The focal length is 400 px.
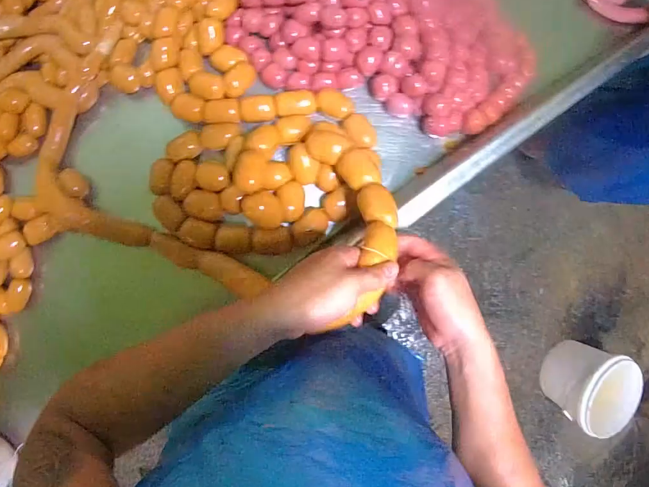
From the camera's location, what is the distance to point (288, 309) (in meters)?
0.31

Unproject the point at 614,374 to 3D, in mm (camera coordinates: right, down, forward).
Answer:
(1030, 417, 1054)

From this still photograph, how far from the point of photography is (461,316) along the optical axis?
0.36m

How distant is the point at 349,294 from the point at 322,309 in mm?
27

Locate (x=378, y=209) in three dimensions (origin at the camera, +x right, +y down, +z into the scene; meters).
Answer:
(0.058, -0.037, 0.418)

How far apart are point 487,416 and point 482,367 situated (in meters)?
0.05

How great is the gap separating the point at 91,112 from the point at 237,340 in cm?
45.3

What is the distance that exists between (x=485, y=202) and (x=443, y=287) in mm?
1122

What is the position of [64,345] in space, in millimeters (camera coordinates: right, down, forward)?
(-419, 148, 516)

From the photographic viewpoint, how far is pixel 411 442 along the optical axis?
0.925 feet

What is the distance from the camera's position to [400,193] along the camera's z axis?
551mm

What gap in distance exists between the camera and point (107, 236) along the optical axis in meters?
0.49

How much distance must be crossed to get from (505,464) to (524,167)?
4.203ft

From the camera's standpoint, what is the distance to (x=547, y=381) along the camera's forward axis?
4.347 ft

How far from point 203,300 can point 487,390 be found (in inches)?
14.52

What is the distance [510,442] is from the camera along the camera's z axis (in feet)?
1.10

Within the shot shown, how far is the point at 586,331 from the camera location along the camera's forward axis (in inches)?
56.38

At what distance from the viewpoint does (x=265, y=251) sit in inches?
19.33
